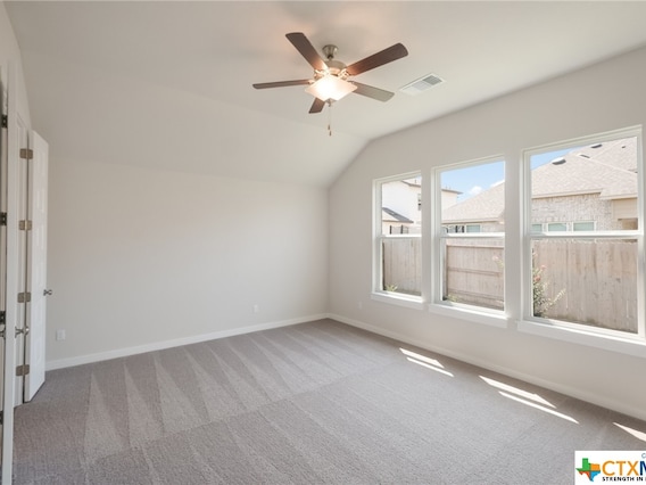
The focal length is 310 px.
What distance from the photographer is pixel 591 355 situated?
291 cm

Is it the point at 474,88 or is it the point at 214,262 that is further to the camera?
the point at 214,262

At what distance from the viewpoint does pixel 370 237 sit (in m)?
5.10

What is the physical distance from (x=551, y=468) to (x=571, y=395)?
4.12ft

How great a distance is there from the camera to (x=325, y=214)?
5.86 meters

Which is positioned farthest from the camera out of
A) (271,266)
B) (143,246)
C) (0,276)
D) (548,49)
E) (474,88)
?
(271,266)

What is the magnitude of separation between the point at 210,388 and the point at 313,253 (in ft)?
10.1

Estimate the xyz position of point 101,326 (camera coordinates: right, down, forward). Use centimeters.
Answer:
(-272, 103, 369)

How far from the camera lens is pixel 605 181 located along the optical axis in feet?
9.65

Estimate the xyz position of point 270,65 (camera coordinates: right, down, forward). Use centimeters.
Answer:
(-48, -158, 275)

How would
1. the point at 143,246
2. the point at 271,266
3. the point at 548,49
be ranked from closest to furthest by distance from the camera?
the point at 548,49
the point at 143,246
the point at 271,266

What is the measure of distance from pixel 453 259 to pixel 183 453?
3579 mm

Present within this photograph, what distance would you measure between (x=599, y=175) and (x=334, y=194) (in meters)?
3.65

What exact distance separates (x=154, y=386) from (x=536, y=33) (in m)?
4.55

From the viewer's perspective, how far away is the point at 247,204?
16.0 ft

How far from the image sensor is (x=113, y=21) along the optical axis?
2.16 metres

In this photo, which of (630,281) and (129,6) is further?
(630,281)

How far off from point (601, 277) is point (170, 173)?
502 cm

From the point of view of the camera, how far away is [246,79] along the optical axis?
298 cm

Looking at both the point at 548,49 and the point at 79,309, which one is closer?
the point at 548,49

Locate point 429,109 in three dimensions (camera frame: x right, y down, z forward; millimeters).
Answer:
(1282, -1608, 3801)

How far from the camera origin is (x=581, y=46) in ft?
8.50

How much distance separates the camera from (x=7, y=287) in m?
1.69
